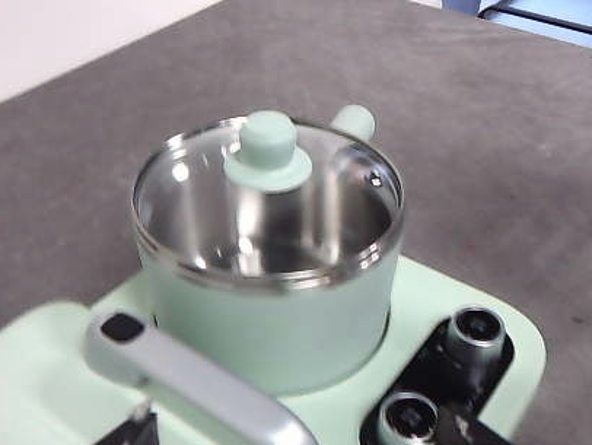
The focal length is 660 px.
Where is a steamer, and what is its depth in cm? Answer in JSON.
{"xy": [260, 314], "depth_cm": 33.7}
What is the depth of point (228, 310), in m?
0.339
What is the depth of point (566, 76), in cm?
81.4
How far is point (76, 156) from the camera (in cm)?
66.9
